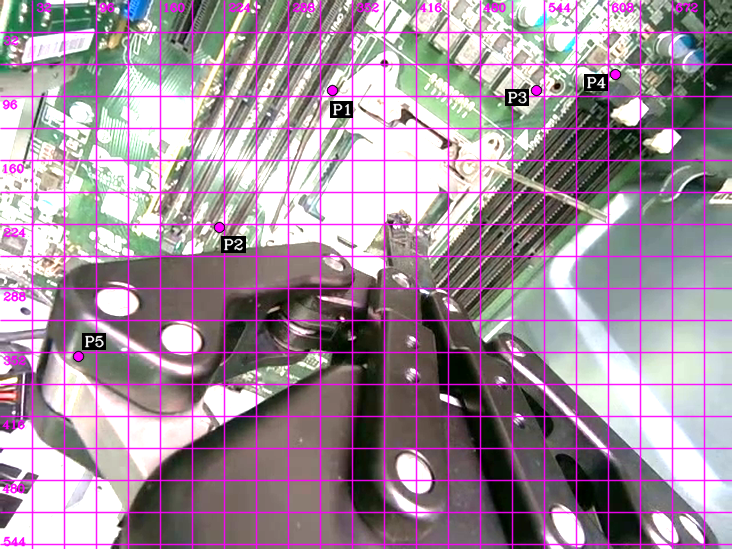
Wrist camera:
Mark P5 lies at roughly 0.068 m from the camera.
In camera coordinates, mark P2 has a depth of 0.205 m.
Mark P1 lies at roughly 0.179 m from the camera.
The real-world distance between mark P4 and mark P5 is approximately 0.203 m.
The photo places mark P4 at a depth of 0.178 m.
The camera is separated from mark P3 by 0.175 m.
